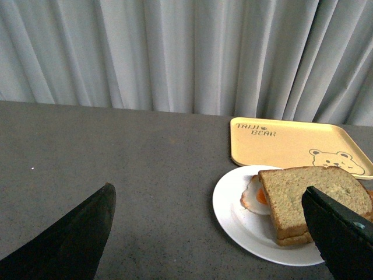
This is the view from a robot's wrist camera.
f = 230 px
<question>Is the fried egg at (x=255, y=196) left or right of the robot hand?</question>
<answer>right</answer>
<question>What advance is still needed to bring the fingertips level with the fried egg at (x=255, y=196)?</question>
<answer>0.222m</answer>
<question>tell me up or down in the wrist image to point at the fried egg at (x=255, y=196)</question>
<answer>down</answer>
